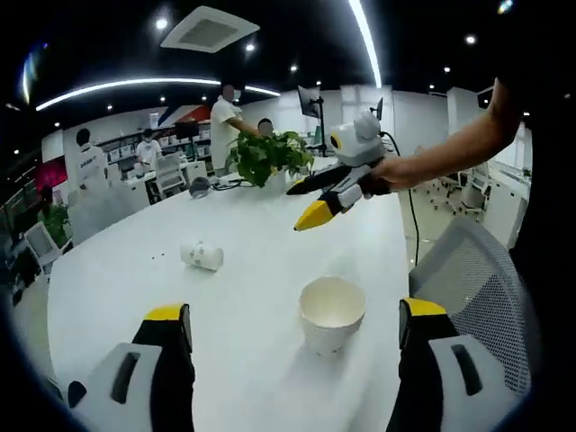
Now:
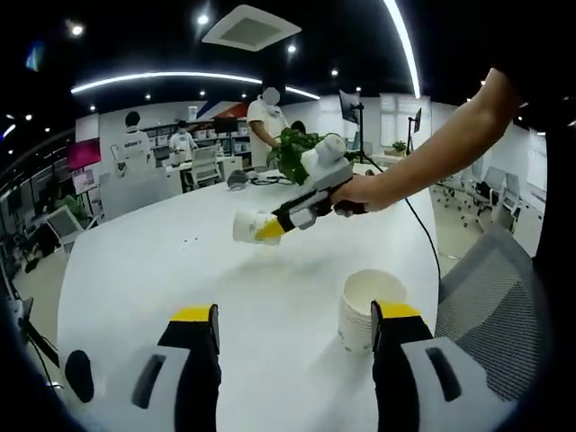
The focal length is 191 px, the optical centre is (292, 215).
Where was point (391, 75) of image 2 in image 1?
[352, 67]
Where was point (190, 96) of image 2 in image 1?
[151, 103]
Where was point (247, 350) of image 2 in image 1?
[221, 363]
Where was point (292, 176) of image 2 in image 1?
[251, 179]
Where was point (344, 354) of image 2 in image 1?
[314, 358]
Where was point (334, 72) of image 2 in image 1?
[293, 68]
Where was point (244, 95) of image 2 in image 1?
[204, 98]
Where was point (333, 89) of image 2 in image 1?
[292, 85]
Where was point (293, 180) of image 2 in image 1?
[253, 182]
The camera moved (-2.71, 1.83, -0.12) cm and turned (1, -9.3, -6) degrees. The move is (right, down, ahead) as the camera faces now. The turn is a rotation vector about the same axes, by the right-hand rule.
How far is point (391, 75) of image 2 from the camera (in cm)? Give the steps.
In image 1: (352, 67)
Lens distortion: too large to triangulate
Depth by eye ≈ 339.9 cm
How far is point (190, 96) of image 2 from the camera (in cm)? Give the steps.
In image 1: (151, 103)
Lens distortion: too large to triangulate
Depth by eye ≈ 427.3 cm
